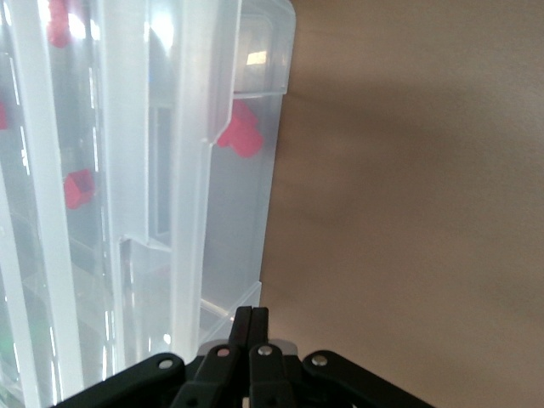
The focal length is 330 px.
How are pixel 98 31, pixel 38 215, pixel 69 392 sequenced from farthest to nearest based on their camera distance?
pixel 69 392 → pixel 38 215 → pixel 98 31

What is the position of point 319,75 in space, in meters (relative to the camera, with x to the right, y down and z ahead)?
(0.036, -0.105, 0.264)

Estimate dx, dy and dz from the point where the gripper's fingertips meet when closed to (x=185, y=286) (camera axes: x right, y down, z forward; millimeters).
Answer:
(-37, -16, 13)

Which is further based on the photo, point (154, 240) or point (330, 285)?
point (330, 285)

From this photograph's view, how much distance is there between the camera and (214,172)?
25.6 cm

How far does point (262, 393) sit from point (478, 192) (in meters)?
0.212

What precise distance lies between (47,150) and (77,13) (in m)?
0.086

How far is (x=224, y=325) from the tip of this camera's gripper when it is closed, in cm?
13.7

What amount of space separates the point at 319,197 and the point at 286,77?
10.5cm

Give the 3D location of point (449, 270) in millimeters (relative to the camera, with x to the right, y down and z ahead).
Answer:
(135, 50, 252)

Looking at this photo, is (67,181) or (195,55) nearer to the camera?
(195,55)

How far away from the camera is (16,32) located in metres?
0.184

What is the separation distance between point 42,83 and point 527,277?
34.5cm

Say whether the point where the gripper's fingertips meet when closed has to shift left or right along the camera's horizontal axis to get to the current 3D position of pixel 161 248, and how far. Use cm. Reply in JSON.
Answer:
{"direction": "left", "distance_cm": 5.2}

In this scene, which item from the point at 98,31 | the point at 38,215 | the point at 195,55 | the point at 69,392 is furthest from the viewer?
the point at 69,392

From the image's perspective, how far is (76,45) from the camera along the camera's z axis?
199mm

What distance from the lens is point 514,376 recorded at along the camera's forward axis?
0.812 ft

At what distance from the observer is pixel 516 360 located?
0.244 meters

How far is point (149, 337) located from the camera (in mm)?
211

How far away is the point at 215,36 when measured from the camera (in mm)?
135

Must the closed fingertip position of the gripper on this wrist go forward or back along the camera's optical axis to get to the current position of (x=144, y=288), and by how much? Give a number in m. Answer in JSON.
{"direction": "forward", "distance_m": 0.040}

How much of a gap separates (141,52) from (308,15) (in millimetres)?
149

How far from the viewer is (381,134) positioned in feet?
0.827

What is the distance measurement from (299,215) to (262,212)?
0.119 ft

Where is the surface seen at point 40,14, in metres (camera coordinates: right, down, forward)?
(-0.138, -0.112, 0.192)

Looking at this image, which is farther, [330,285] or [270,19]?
[330,285]

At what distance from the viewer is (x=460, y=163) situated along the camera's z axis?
0.758ft
